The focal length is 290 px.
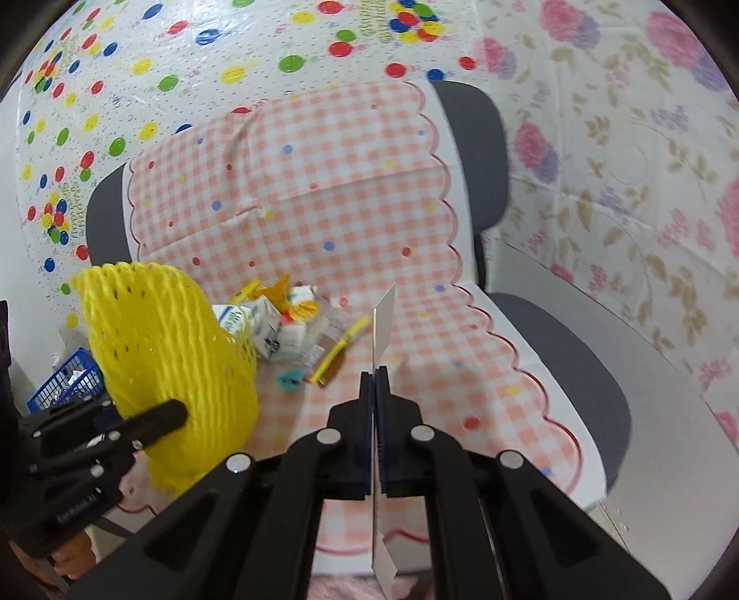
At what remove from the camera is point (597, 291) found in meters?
0.423

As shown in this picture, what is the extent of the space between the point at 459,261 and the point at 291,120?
342mm

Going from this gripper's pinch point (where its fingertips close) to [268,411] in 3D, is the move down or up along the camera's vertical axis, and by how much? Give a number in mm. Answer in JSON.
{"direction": "down", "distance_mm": 63}

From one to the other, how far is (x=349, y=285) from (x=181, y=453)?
35.7cm

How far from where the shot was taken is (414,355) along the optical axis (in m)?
0.322

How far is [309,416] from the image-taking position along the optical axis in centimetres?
25.7

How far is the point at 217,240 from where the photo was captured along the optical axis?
1.235 feet

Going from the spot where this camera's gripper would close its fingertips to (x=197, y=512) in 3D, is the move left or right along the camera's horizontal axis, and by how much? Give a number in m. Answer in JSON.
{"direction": "left", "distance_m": 0.044}

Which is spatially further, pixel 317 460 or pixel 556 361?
pixel 556 361

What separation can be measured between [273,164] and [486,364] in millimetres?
384

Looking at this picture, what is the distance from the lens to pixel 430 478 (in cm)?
6.5

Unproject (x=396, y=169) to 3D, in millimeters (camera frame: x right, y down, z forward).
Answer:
(40, -203, 371)

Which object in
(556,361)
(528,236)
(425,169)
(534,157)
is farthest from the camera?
(528,236)

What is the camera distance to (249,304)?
0.347 meters

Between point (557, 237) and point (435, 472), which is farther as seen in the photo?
point (557, 237)

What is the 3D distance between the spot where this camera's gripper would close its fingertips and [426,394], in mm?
157

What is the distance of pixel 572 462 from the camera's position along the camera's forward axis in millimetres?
165

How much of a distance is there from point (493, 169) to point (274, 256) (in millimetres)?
365

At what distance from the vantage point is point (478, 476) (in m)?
0.065

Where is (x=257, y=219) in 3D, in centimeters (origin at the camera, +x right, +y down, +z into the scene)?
(-16.5, -13.5, 38.3)

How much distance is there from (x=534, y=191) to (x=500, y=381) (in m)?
0.496

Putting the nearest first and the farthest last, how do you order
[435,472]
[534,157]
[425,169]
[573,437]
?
1. [435,472]
2. [573,437]
3. [425,169]
4. [534,157]

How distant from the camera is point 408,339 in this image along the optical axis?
1.152ft

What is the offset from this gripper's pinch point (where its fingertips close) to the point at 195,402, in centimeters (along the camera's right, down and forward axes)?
(-10.0, 1.5, 0.5)

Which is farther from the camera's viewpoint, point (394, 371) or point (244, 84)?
point (244, 84)

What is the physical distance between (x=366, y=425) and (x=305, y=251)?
0.365 m

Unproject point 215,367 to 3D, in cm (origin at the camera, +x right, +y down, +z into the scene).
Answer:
(-9.1, 3.3, 14.9)
